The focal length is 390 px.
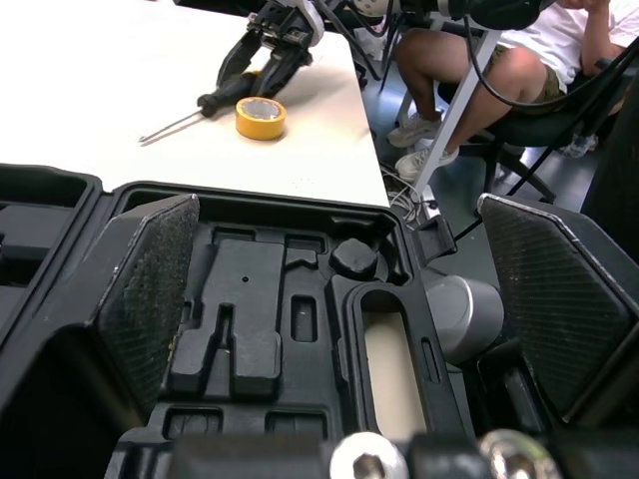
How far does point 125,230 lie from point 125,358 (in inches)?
0.87

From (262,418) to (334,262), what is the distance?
0.11 m

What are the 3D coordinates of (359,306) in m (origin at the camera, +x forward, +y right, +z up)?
(0.233, 0.024, -0.040)

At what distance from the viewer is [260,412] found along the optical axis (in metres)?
0.18

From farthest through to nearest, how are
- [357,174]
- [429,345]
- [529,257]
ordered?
[357,174], [429,345], [529,257]

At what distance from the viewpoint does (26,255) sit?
21.4 cm

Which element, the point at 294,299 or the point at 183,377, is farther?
the point at 294,299

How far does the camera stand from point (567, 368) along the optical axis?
6.7 centimetres

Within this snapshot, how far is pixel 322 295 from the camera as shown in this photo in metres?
0.24

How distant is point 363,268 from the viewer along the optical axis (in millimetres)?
260

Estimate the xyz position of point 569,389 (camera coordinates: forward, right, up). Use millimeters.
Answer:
(66, 43, -26)

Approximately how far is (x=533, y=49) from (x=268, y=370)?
1327mm

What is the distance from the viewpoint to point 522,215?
8.1 centimetres

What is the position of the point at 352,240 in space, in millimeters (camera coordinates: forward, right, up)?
(269, 23, -1)

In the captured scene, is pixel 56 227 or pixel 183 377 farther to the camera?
pixel 56 227

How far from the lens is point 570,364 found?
66mm

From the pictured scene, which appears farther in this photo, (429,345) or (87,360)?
(429,345)

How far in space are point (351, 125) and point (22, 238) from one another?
13.10 inches

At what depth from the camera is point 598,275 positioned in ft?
0.20

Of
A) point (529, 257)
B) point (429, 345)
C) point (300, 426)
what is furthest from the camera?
point (429, 345)

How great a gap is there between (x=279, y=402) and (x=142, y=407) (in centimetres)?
13.0

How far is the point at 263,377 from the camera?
0.19 m

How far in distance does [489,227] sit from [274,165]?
11.36 inches
